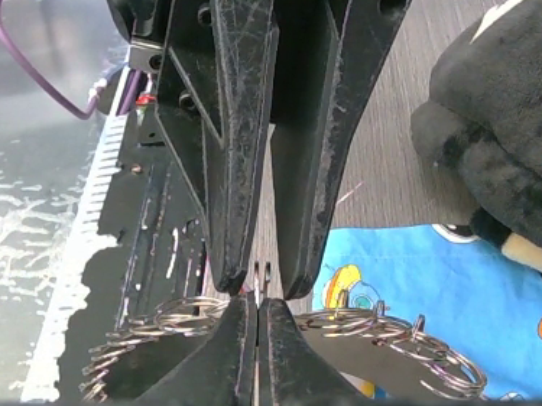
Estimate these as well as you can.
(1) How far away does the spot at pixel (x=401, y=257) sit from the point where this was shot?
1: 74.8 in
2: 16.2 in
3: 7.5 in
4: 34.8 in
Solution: 2
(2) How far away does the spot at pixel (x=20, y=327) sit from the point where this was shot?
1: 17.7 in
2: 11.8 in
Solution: 1
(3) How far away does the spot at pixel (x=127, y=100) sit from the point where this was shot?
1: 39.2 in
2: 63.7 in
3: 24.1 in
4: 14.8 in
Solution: 3
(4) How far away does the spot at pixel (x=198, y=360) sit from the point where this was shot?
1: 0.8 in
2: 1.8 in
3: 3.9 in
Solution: 3
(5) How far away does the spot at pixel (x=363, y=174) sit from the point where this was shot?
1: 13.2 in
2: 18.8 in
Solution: 2
